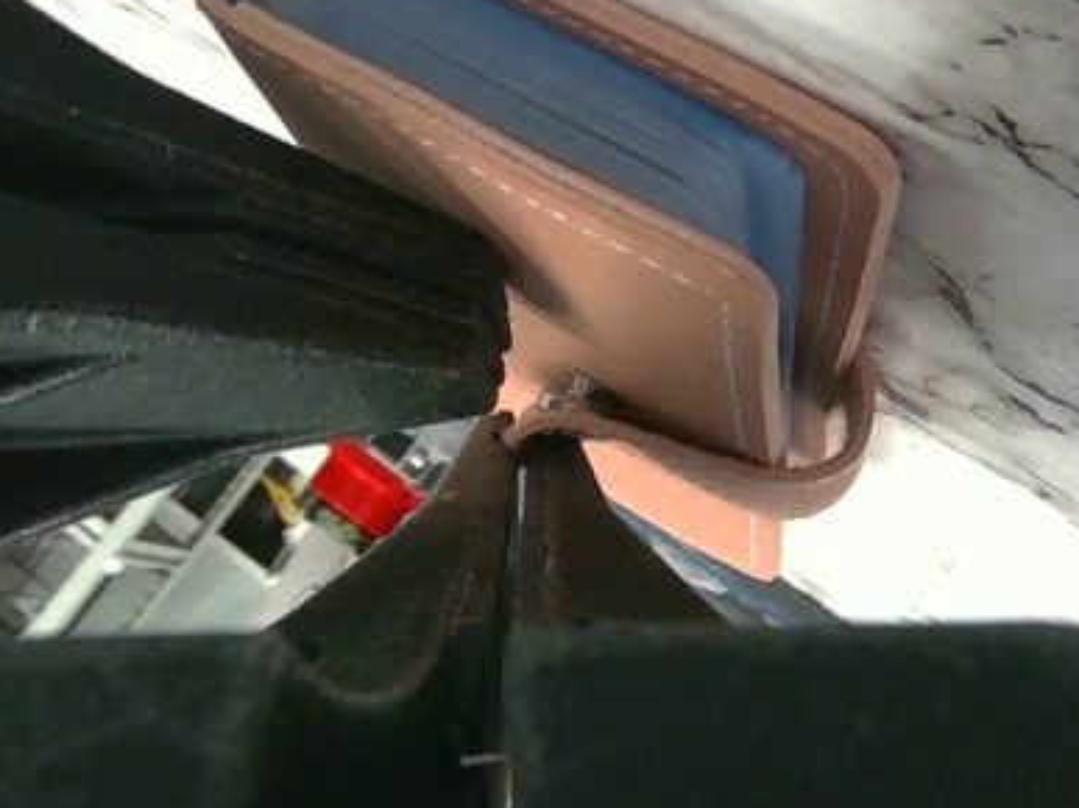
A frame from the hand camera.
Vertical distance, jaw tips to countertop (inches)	1.1
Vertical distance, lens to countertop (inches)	1.8
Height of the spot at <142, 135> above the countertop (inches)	1.4
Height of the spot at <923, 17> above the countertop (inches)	0.0
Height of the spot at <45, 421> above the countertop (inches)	2.4
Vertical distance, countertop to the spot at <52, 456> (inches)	2.5
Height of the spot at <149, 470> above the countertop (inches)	2.3
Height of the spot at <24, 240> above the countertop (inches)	1.9
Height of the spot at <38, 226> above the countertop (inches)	1.8
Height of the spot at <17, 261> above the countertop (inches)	1.9
